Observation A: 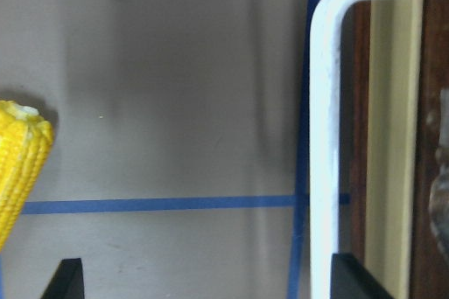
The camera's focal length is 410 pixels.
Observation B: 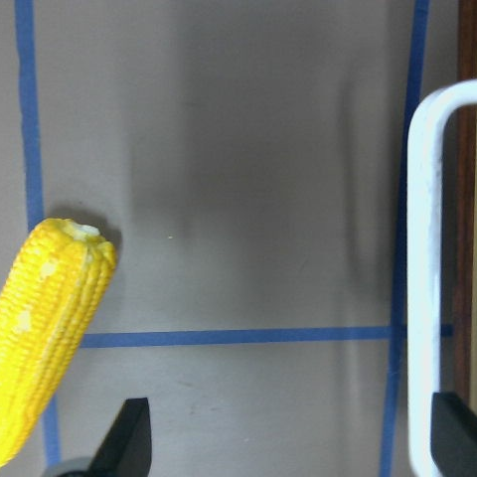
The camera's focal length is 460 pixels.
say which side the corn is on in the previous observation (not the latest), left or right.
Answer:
left
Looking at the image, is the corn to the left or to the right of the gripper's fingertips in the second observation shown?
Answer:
left
